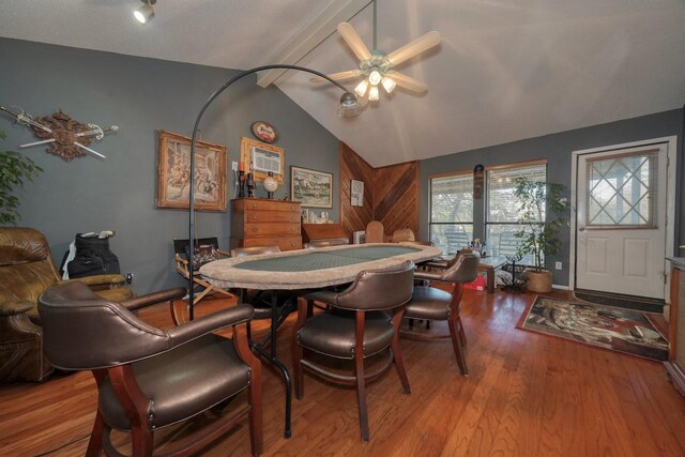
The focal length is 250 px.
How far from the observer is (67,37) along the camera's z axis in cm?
246

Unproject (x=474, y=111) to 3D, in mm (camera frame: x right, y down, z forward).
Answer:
(2106, -1859, 3988)

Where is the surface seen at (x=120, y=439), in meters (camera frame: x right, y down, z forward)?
(-1.09, 1.03, 1.23)

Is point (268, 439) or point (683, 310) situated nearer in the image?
point (268, 439)

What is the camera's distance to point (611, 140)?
11.9 ft

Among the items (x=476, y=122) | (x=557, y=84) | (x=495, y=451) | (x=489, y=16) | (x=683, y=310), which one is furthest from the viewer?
(x=476, y=122)

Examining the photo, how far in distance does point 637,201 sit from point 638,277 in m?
1.06

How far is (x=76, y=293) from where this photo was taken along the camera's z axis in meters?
0.96

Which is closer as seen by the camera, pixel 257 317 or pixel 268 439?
pixel 268 439

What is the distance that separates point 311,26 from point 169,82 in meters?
1.97

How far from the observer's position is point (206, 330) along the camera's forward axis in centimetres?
89

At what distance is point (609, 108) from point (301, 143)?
4.65 m

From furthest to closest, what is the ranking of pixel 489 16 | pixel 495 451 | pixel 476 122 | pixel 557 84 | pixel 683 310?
pixel 476 122 → pixel 557 84 → pixel 489 16 → pixel 683 310 → pixel 495 451

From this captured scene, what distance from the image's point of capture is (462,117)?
4.15 m

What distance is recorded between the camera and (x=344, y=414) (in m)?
1.38

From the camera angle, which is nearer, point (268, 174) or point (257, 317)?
point (257, 317)

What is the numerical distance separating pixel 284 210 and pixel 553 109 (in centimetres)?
425

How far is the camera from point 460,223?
16.8ft

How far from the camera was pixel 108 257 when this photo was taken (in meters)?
2.58

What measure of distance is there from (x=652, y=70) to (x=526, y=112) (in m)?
1.20

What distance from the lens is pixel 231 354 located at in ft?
3.58

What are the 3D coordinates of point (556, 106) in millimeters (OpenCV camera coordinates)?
(3045, -1740, 3570)

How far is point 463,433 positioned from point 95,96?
4.38 m
